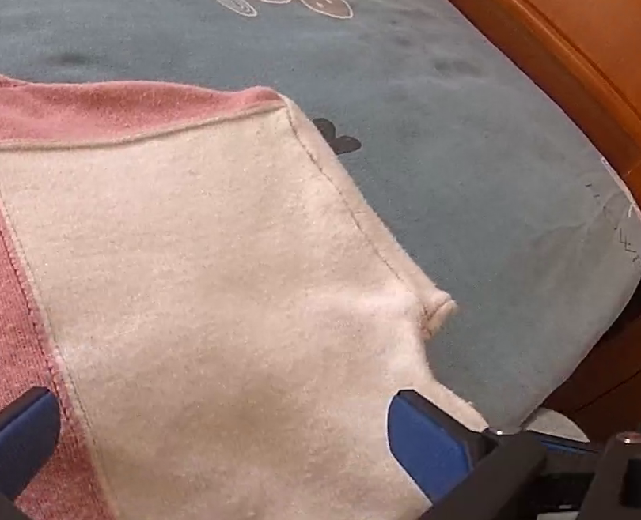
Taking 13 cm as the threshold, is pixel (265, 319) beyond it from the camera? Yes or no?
yes

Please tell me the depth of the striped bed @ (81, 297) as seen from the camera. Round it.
not found

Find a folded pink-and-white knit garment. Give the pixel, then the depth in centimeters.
(199, 261), 24 cm

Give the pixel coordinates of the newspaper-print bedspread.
newspaper-print bedspread not found

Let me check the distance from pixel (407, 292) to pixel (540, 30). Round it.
57 cm

